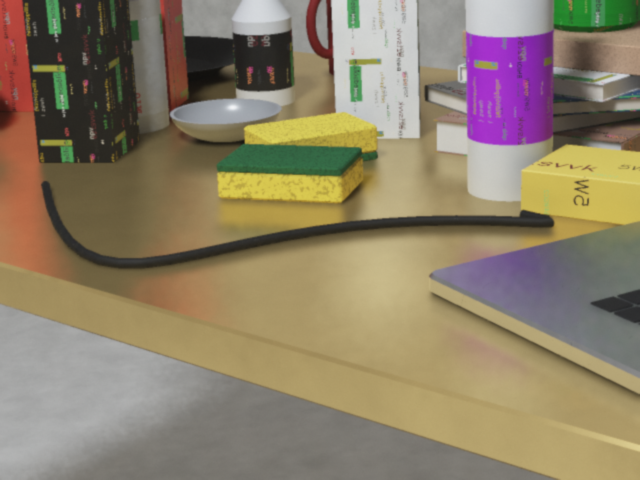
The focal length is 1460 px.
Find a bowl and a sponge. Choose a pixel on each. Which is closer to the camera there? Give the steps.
Bowl: at (223, 115), depth ≈ 125.9 cm
Sponge: at (290, 173), depth ≈ 102.6 cm
Comparison: 102.6 < 125.9
Answer: sponge
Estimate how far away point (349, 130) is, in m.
1.119
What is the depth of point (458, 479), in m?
2.108
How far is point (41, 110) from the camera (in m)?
1.155
